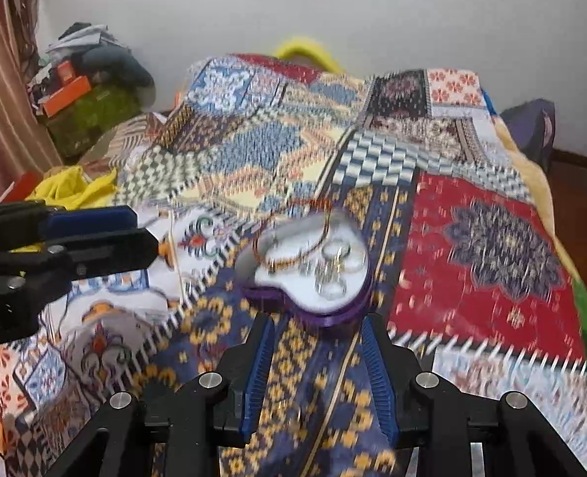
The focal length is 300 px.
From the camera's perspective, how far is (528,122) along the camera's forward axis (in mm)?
946

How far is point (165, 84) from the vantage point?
1.50m

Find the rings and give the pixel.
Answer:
[333, 267]

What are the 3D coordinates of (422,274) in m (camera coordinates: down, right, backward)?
(0.026, 0.095, -0.210)

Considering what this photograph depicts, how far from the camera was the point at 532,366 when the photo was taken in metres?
0.13

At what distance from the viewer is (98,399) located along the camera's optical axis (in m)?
0.16

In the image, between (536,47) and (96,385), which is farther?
(536,47)

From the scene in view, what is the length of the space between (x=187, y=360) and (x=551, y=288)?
28.5cm

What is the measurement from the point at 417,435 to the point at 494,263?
0.614 feet

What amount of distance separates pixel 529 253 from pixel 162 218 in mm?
358

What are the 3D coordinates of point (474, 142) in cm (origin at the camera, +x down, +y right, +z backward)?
(-17.4, 31.5, -44.9)

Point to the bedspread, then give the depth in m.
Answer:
(495, 267), 0.194 m

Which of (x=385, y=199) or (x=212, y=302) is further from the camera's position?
(x=385, y=199)

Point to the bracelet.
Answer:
(296, 238)

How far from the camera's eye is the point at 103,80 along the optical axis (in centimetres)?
125.3

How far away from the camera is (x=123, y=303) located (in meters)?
0.22

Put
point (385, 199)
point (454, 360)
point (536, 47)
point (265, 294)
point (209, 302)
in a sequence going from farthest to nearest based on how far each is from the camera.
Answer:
1. point (536, 47)
2. point (385, 199)
3. point (209, 302)
4. point (265, 294)
5. point (454, 360)

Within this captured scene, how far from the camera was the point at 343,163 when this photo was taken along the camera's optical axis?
33.0 centimetres

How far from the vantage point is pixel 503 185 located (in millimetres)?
312

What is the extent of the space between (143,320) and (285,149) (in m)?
0.25
